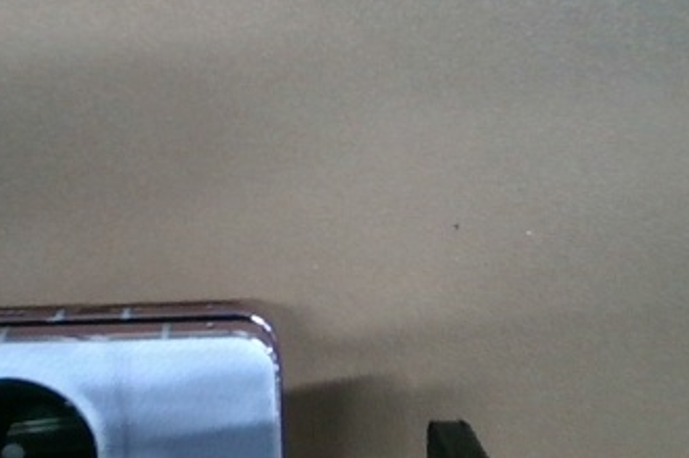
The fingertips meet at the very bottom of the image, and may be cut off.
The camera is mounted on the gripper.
Operator: fingertips to the phone at (x=117, y=431) under 4 cm? Write 1 for yes and 0 for no.
Robot: 1
